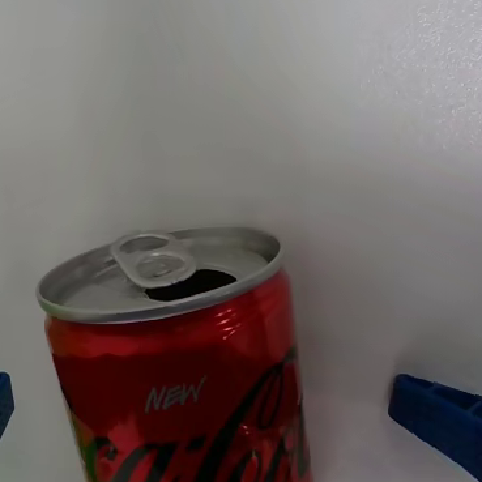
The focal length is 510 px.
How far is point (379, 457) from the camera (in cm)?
14.1
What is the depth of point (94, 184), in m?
0.14
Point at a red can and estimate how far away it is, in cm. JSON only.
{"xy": [183, 391], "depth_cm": 8.9}
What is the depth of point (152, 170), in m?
0.13
